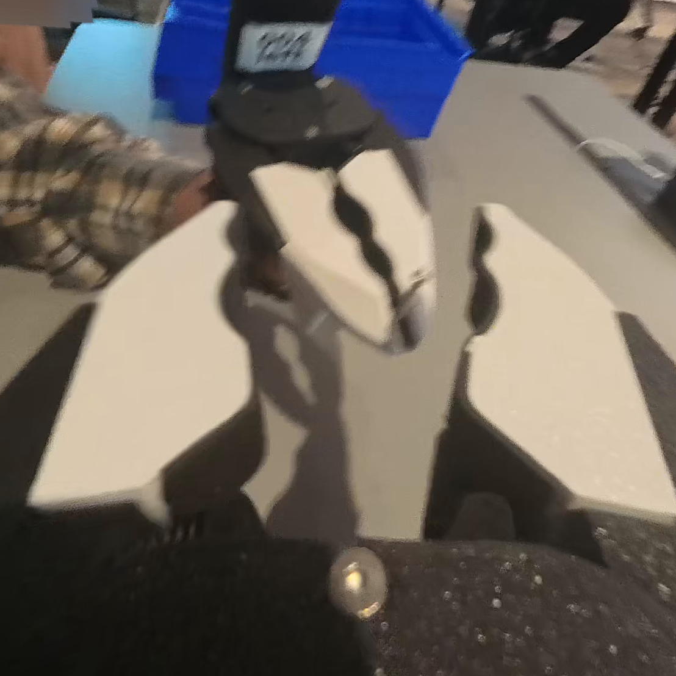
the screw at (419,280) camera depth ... 17.6 centimeters
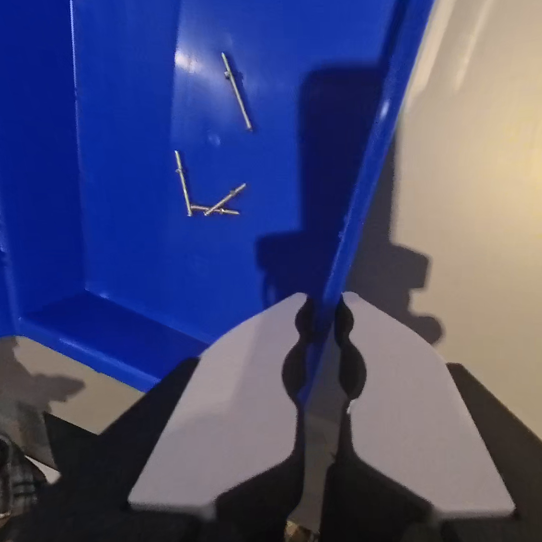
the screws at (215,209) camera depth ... 23.3 centimeters
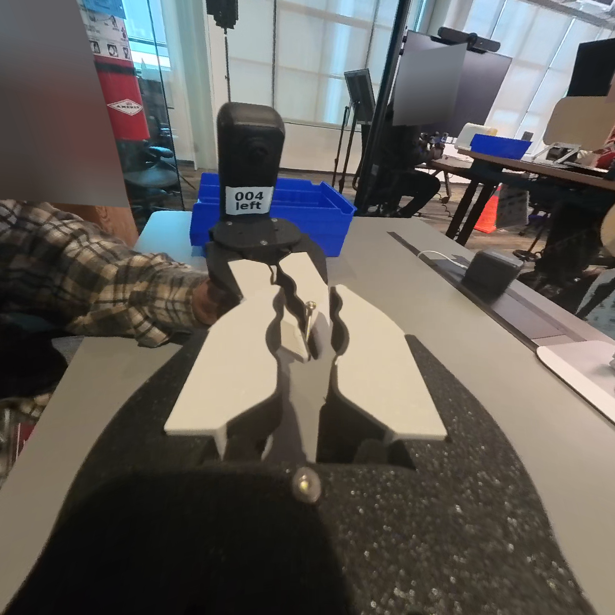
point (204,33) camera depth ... 334.1 centimeters
